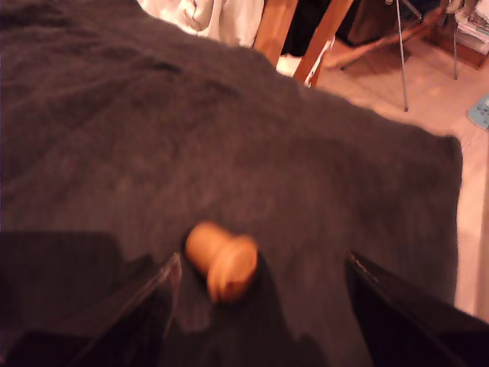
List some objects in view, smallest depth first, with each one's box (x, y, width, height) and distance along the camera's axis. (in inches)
1. wooden chair: [254, 0, 99, 86], 17.8 in
2. white cloth: [138, 0, 126, 47], 18.1 in

